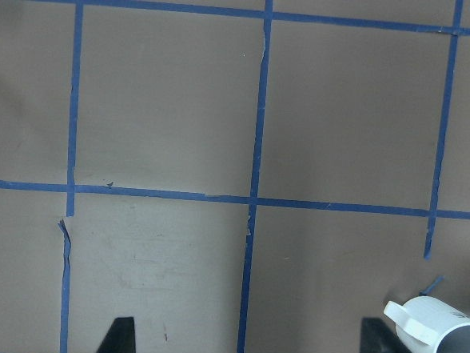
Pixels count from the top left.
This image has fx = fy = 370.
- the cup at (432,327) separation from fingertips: 36.9 centimeters.
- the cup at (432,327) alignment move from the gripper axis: 23.7 centimeters right, then 12.5 centimeters down.
